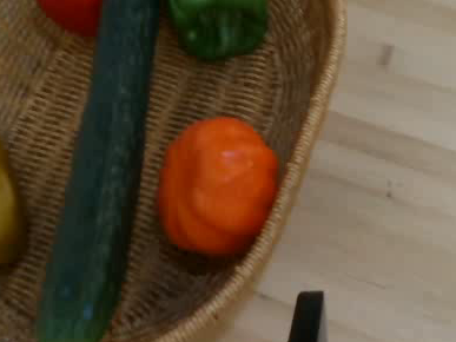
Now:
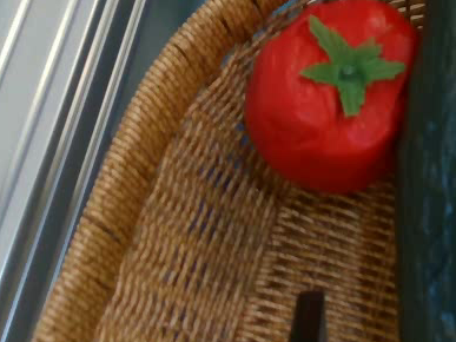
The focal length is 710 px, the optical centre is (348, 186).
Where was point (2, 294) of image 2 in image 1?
out of view
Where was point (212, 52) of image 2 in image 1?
out of view
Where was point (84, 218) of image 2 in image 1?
out of view
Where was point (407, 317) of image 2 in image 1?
[93, 66]
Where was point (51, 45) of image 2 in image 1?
out of view
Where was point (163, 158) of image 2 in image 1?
out of view
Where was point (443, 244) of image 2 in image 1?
[115, 30]
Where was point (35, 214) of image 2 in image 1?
out of view
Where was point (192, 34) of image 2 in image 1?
out of view
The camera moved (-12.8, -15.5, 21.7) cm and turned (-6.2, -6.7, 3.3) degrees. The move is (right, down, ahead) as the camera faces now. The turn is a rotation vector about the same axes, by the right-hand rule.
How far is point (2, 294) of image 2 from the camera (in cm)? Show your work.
In image 1: out of view, so can't triangulate
Depth ~ 35.4 cm
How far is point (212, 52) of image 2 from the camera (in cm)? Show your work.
In image 1: out of view, so can't triangulate
Depth ~ 27.9 cm
